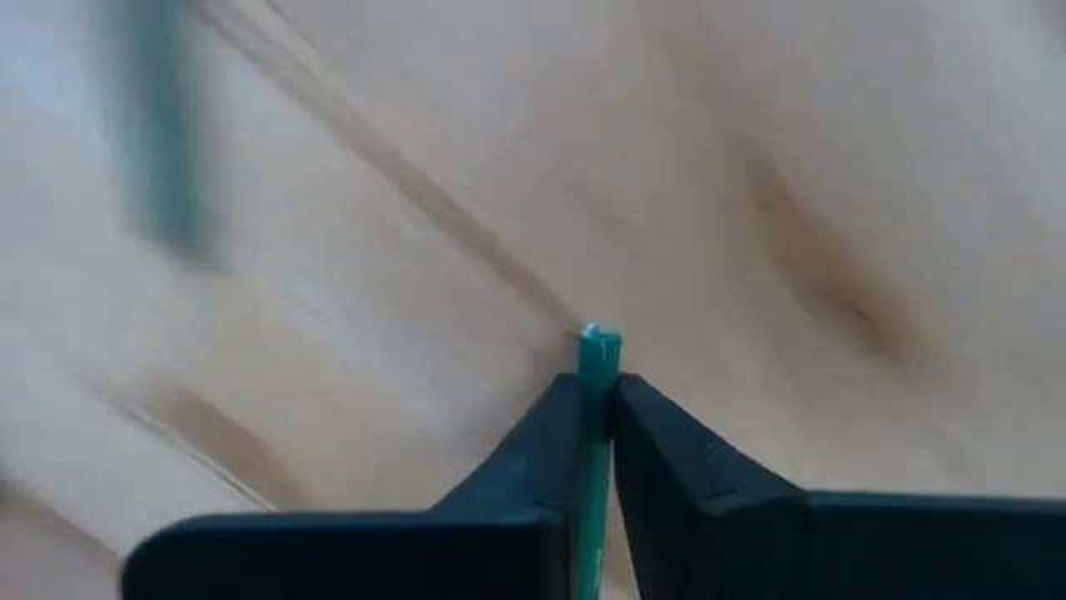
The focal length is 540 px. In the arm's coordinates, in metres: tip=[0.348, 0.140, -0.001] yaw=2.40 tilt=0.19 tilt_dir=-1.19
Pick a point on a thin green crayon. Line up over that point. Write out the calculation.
Thin green crayon: pixel (595, 360)
Spot straight below the gripper: (593, 379)
Gap right in the image ~ 0.001 m
Gap up in the image ~ 0.008 m
Image right, in the arm's axes = (cos(yaw), sin(yaw)) = (cos(2.40), sin(2.40)) = (-0.737, 0.675)
Image up, in the arm's axes = (-sin(yaw), cos(yaw)) = (-0.675, -0.737)
Move = gap right * image right + gap up * image up = 0.001 * (-0.737, 0.675) + 0.008 * (-0.675, -0.737) = (-0.006, -0.005) m
Goal = tip + move = (0.348, 0.140) + (-0.006, -0.005) = (0.342, 0.135) m
Distance to move = sqrt((-0.006)**2 + (-0.005)**2) = 0.008 m
Lined up before the move (within 0.02 m)? 0.008 < 0.02, so yes
